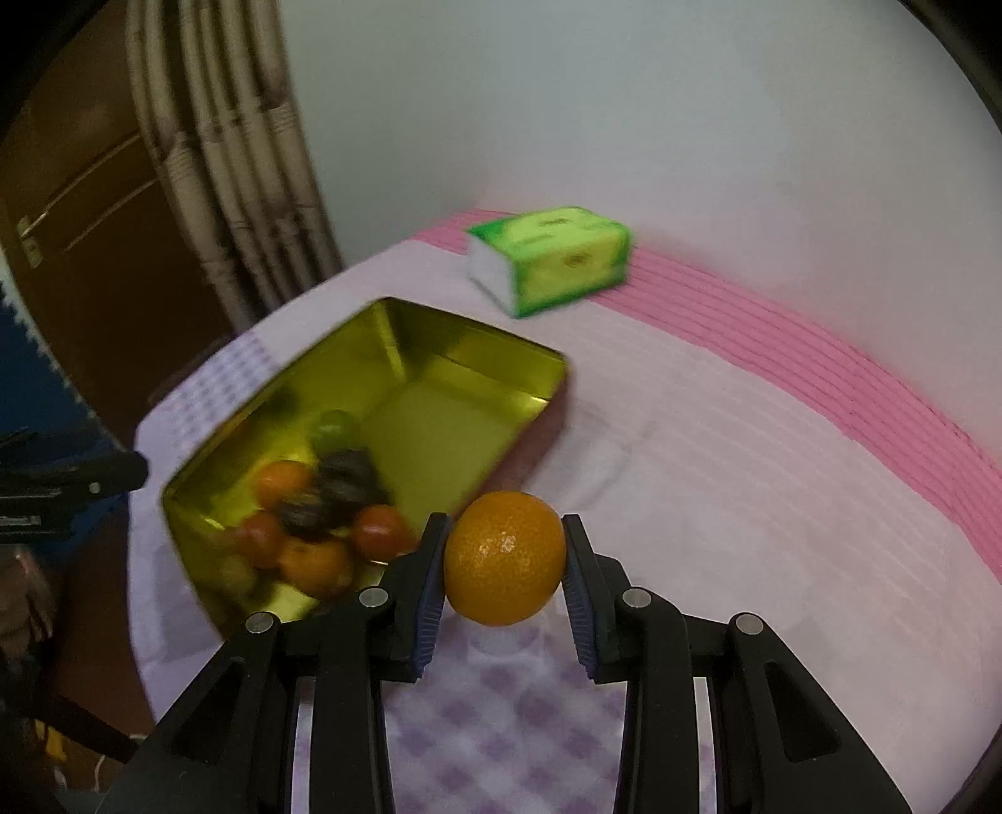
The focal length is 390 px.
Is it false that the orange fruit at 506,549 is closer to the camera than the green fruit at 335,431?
no
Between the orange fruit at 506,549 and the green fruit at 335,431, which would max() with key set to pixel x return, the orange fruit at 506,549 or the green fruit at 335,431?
the orange fruit
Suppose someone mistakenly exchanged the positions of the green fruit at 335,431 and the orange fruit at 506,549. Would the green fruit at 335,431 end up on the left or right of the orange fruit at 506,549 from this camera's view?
right
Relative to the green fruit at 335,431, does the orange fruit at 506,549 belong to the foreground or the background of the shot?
the foreground
